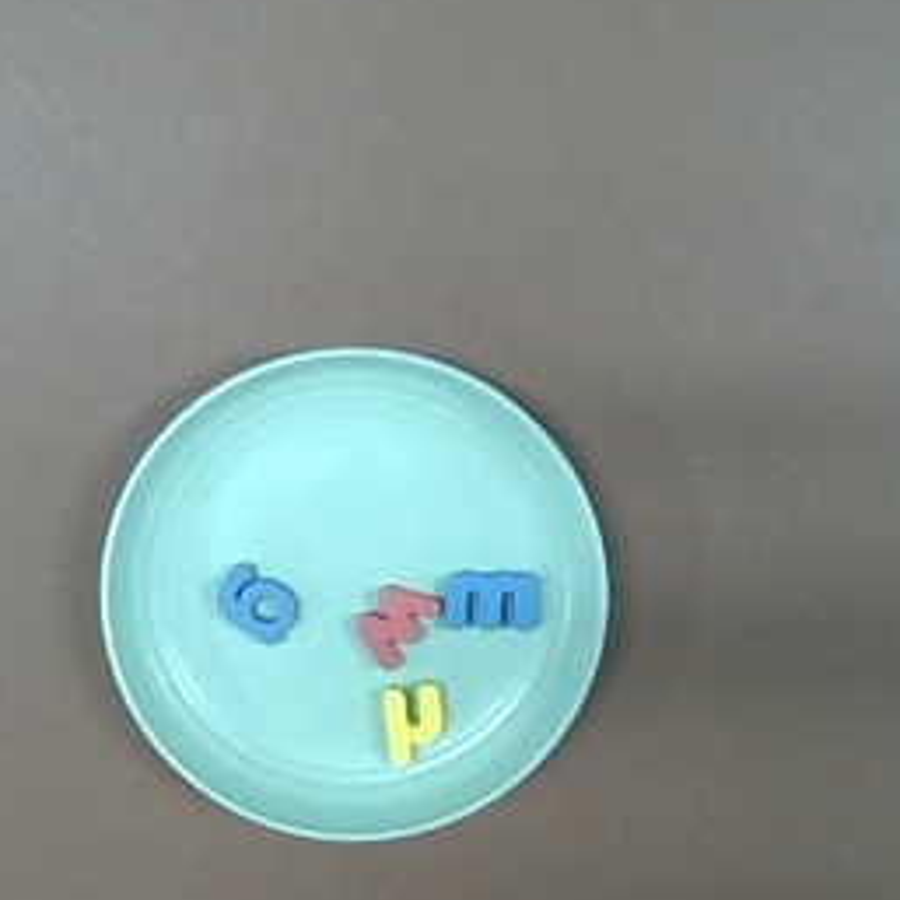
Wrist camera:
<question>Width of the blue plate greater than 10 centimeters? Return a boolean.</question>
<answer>true</answer>
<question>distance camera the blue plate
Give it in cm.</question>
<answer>54.7</answer>
